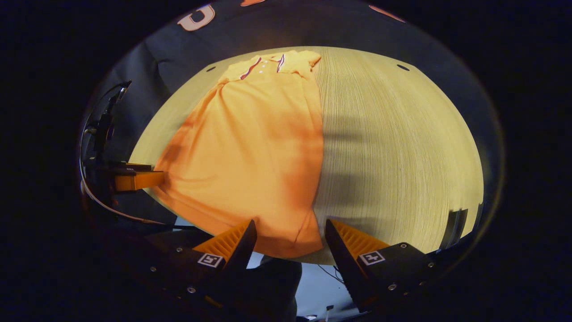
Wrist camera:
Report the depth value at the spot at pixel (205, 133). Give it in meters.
The spot at pixel (205, 133) sits about 0.21 meters away.
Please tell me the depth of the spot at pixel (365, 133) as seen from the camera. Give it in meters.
Somewhere near 0.17 meters.
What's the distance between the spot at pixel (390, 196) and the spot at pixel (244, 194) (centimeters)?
Around 16 centimeters.
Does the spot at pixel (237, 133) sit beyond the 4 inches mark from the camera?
yes
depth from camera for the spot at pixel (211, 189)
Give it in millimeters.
163 millimeters, roughly.
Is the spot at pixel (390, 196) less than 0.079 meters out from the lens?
no
